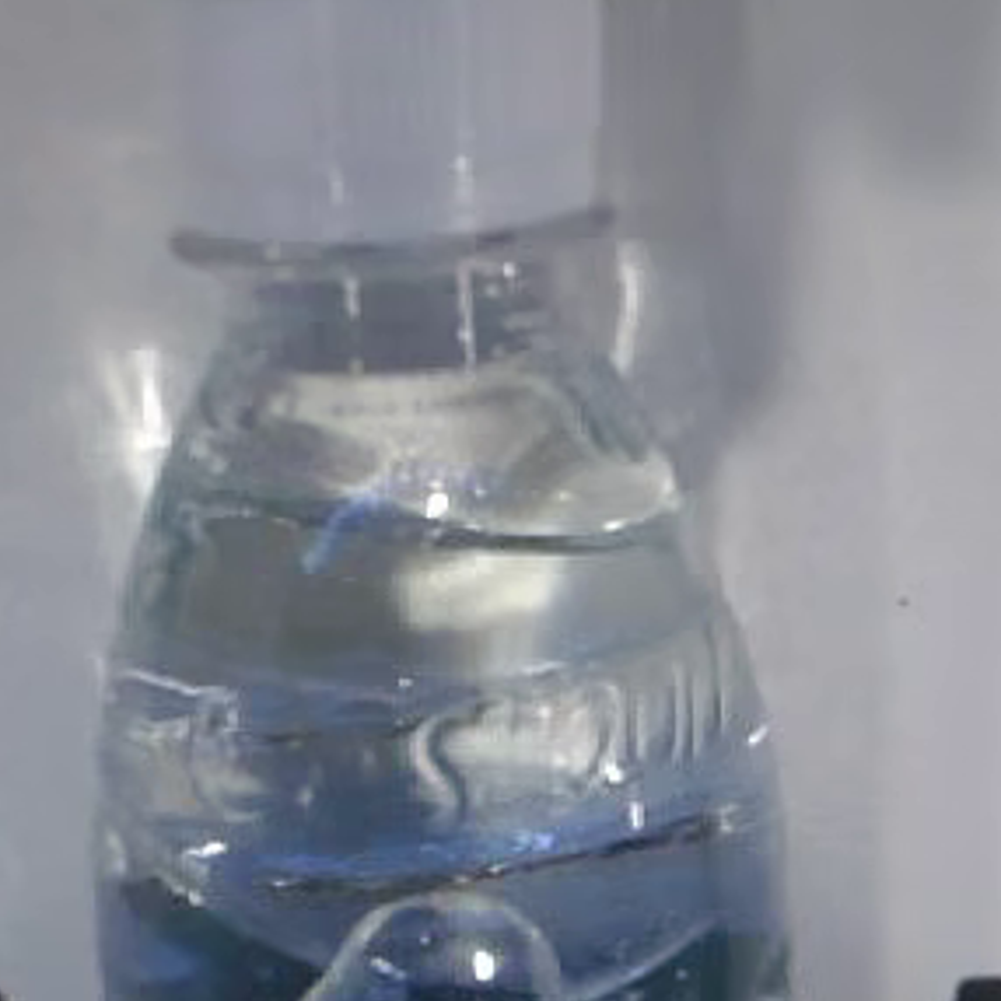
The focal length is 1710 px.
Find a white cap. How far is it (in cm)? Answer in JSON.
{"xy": [411, 96], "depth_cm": 15.6}
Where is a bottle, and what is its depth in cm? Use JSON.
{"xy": [442, 862], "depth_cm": 12.9}
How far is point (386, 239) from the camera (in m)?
0.162
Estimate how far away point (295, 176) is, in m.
0.159
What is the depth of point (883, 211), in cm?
16.1
